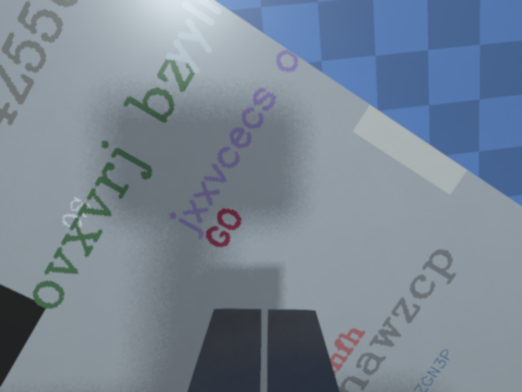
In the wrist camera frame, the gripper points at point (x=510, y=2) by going up.
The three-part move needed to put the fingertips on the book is 8mm to the left, 2mm up and 34mm forward.
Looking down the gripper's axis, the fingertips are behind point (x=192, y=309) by 28mm.
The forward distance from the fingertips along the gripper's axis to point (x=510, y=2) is 79mm.
